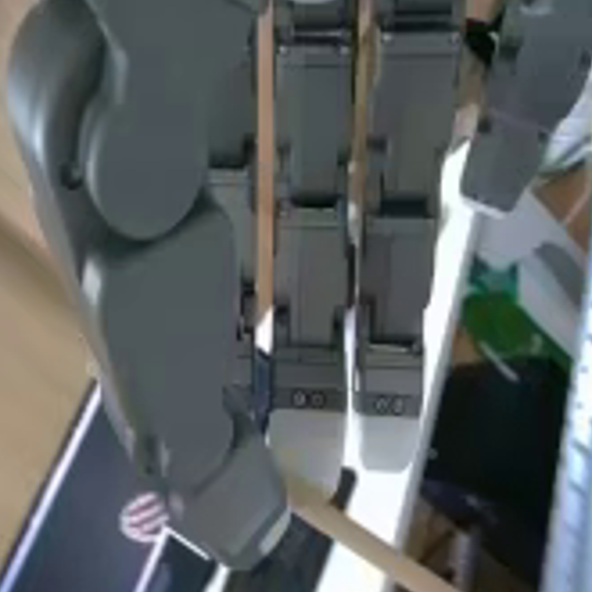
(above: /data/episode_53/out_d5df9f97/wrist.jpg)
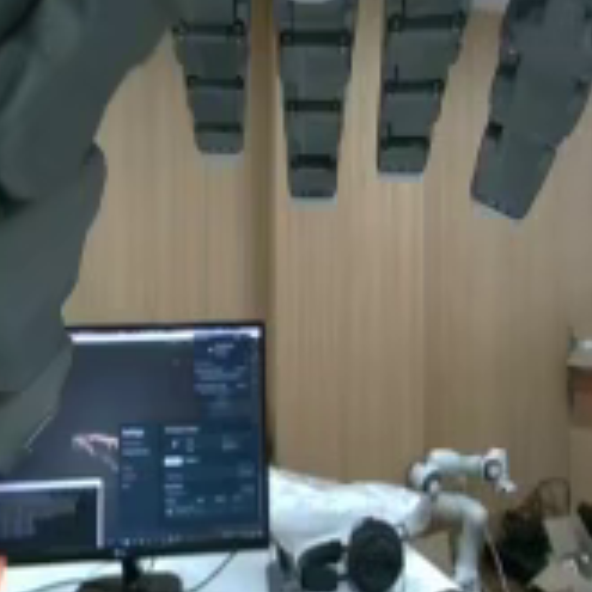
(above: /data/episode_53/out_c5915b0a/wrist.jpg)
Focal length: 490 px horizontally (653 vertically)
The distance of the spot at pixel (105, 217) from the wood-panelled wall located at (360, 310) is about 138.3 centimeters.
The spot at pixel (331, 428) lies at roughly 253.2 centimeters from the camera.
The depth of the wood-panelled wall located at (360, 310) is 261.4 centimeters.
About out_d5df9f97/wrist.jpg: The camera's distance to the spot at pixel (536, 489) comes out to 85.8 centimeters.
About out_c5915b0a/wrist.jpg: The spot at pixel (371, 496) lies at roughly 110.2 centimeters from the camera.
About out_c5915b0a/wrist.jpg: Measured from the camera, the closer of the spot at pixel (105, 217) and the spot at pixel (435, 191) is the spot at pixel (105, 217).
